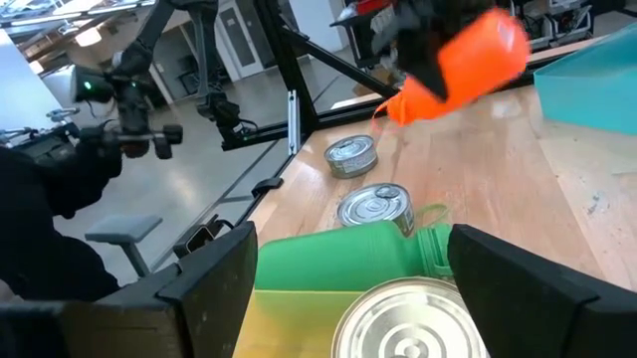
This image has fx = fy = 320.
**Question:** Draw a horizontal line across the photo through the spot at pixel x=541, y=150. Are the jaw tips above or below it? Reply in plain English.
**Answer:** The jaw tips appear below the spot at pixel x=541, y=150 in the photo.

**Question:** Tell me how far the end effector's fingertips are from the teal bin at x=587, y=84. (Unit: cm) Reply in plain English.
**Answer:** The teal bin at x=587, y=84 sits 43.4 centimeters from the gripper's fingertips.

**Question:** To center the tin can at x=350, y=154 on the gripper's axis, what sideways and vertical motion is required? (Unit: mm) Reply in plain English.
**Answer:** In the gripper's own frame, pointing the fingers straight at the tin can at x=350, y=154 calls for a shift of 37 millimeters right and 84 millimeters down.

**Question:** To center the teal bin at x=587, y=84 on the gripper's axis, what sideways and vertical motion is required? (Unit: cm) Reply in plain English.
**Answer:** The in-plane displacement from the gripper axis to the teal bin at x=587, y=84 amounts to 31.1 centimeters right and 3.0 centimeters up.

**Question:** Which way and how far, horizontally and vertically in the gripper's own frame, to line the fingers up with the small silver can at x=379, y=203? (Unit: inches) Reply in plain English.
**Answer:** The alignment correction needed for the small silver can at x=379, y=203 in the gripper frame is 2.3 inches right and 4.0 inches down.

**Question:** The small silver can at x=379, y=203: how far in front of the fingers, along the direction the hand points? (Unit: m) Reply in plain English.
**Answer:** The gripper's remaining advance to be level with the small silver can at x=379, y=203 is 0.242 meters.

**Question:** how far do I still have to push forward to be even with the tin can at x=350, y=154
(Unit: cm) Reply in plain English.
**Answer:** The approach-axis offset between the TCP and the tin can at x=350, y=154 is 38.9 centimeters.

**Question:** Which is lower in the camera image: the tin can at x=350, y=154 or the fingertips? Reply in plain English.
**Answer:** The fingertips are lower in the camera image.

